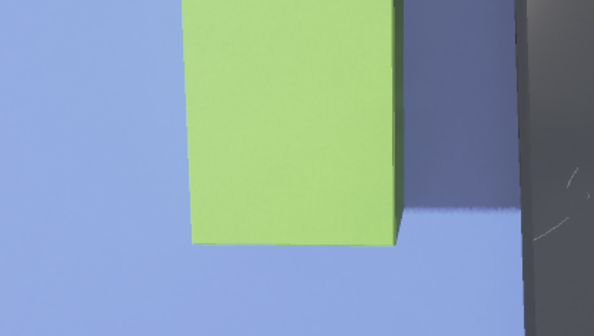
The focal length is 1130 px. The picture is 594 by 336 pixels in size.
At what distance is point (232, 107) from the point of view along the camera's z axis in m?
0.195

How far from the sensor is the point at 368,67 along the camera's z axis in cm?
19.0

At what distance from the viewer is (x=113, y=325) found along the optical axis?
239mm

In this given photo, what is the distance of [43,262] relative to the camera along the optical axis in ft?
0.782

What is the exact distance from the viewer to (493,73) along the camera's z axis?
0.710 feet

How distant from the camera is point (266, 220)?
0.199 metres

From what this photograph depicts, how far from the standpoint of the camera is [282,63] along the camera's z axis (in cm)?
19.2

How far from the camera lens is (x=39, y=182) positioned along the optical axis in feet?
0.770
